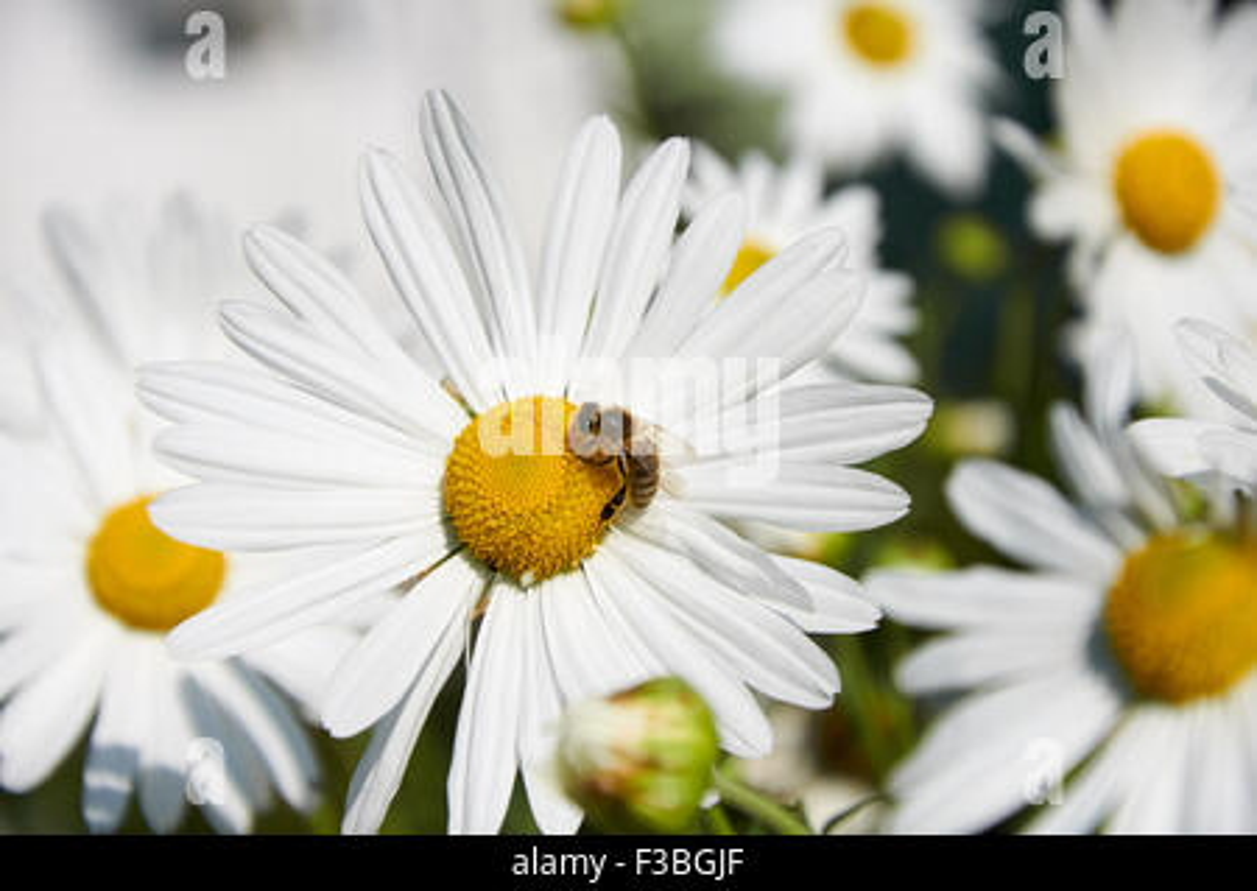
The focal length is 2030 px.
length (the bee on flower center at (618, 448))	1.3 centimetres
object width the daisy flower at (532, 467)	8.4 centimetres
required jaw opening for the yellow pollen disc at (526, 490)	1.9 centimetres
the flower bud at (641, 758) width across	1.6 centimetres
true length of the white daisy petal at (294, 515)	3.1 centimetres
